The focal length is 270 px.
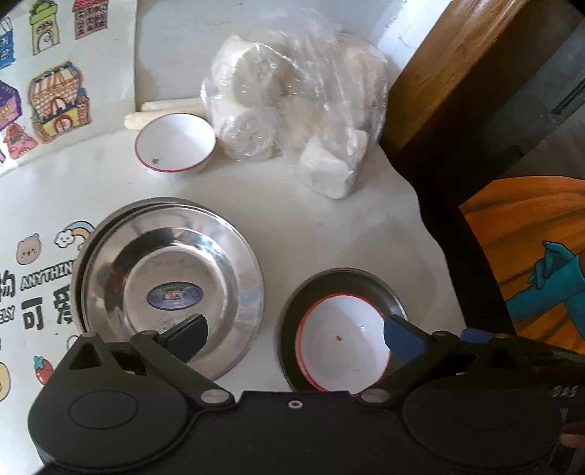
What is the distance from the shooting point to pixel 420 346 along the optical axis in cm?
9.5

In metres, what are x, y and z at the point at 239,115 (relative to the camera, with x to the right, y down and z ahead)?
(-0.055, -0.134, 0.242)

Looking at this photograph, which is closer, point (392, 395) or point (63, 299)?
point (392, 395)

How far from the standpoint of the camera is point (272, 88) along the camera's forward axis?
22.3 centimetres

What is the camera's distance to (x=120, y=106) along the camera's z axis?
242 mm

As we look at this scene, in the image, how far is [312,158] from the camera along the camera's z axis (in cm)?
26.4

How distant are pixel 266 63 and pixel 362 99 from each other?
0.11 meters

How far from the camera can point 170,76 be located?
248mm

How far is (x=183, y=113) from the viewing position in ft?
0.86

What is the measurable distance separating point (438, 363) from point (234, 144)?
0.27 meters

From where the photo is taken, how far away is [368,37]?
0.30m

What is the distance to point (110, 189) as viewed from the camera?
0.790 feet

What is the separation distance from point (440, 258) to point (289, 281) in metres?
0.22

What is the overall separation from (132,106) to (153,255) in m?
0.19

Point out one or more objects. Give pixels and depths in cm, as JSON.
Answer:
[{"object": "dark round steel plate", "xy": [351, 281], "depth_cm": 22.9}, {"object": "stacked shiny steel plates", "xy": [172, 289], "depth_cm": 22.1}]

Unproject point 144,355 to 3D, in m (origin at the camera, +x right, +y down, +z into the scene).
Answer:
(-0.047, 0.033, 0.072)

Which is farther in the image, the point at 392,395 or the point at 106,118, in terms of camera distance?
the point at 106,118
